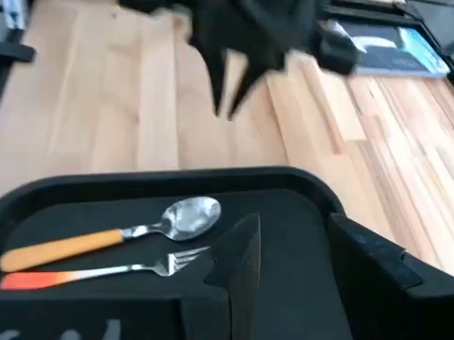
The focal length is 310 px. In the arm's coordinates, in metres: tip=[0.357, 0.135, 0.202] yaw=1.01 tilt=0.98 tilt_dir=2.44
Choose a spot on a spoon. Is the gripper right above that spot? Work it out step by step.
Spoon: pixel (190, 216)
Spot straight below the gripper: (233, 321)
Offset right in the image: about -0.053 m
Offset up in the image: about 0.097 m
Image right, in the arm's axes = (cos(yaw), sin(yaw)) = (cos(1.01), sin(1.01)) = (0.532, 0.847)
Image up, in the arm's axes = (-sin(yaw), cos(yaw)) = (-0.847, 0.532)
Move = offset right * image right + offset up * image up = -0.053 * (0.532, 0.847) + 0.097 * (-0.847, 0.532) = (-0.110, 0.007) m
Goal = tip + move = (0.357, 0.135) + (-0.110, 0.007) = (0.247, 0.142) m
Distance to move = sqrt((-0.110)^2 + 0.007^2) = 0.110 m
Lined up (within 0.02 m)? 0.110 >= 0.02, so no
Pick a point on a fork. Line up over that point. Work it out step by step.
Fork: pixel (28, 280)
Spot straight below the gripper: (233, 321)
Offset right in the image: about -0.179 m
Offset up in the image: about 0.023 m
Image right, in the arm's axes = (cos(yaw), sin(yaw)) = (cos(1.01), sin(1.01)) = (0.532, 0.847)
Image up, in the arm's axes = (-sin(yaw), cos(yaw)) = (-0.847, 0.532)
Move = offset right * image right + offset up * image up = -0.179 * (0.532, 0.847) + 0.023 * (-0.847, 0.532) = (-0.115, -0.139) m
Goal = tip + move = (0.357, 0.135) + (-0.115, -0.139) = (0.242, -0.004) m
Distance to move = sqrt((-0.115)^2 + (-0.139)^2) = 0.180 m
Already lined up (within 0.02 m)? 0.180 >= 0.02, so no
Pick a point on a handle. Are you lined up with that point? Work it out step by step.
Handle: pixel (24, 258)
Spot straight below the gripper: (233, 321)
Offset right in the image: about -0.188 m
Offset up in the image: about 0.040 m
Image right, in the arm's axes = (cos(yaw), sin(yaw)) = (cos(1.01), sin(1.01)) = (0.532, 0.847)
Image up, in the arm's axes = (-sin(yaw), cos(yaw)) = (-0.847, 0.532)
Move = offset right * image right + offset up * image up = -0.188 * (0.532, 0.847) + 0.040 * (-0.847, 0.532) = (-0.134, -0.138) m
Goal = tip + move = (0.357, 0.135) + (-0.134, -0.138) = (0.223, -0.003) m
Distance to move = sqrt((-0.134)^2 + (-0.138)^2) = 0.192 m
Lined up (within 0.02 m)? 0.192 >= 0.02, so no
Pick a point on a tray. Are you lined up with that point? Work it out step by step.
Tray: pixel (70, 206)
Spot straight below the gripper: (233, 321)
Offset right in the image: about -0.172 m
Offset up in the image: about 0.097 m
Image right, in the arm's axes = (cos(yaw), sin(yaw)) = (cos(1.01), sin(1.01)) = (0.532, 0.847)
Image up, in the arm's axes = (-sin(yaw), cos(yaw)) = (-0.847, 0.532)
Move = offset right * image right + offset up * image up = -0.172 * (0.532, 0.847) + 0.097 * (-0.847, 0.532) = (-0.174, -0.094) m
Goal = tip + move = (0.357, 0.135) + (-0.174, -0.094) = (0.183, 0.041) m
Distance to move = sqrt((-0.174)^2 + (-0.094)^2) = 0.198 m
Lined up (within 0.02 m)? 0.198 >= 0.02, so no
